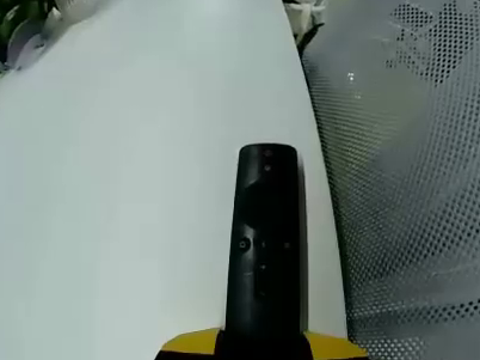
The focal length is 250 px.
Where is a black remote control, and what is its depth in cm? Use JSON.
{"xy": [262, 329], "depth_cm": 10.9}
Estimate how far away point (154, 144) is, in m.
0.175
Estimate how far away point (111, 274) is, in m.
0.134
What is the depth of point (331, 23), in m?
0.193
